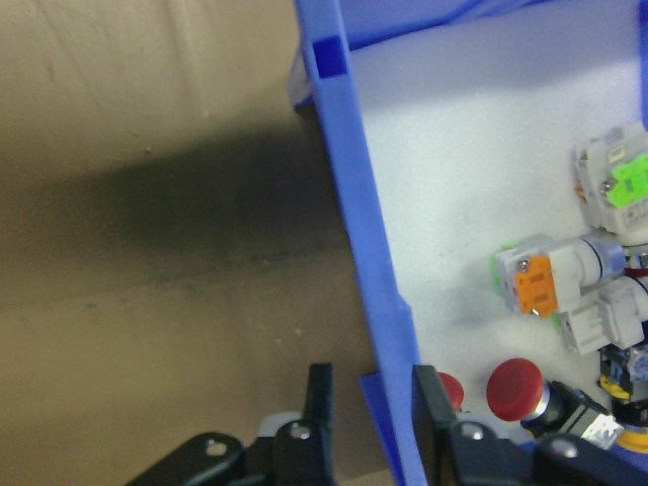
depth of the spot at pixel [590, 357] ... 32.7 centimetres.
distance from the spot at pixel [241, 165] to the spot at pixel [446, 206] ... 12.7 centimetres.
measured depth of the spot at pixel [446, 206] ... 29.3 centimetres.
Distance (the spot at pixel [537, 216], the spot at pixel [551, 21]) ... 11.7 centimetres.
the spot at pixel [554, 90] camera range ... 28.6 centimetres.
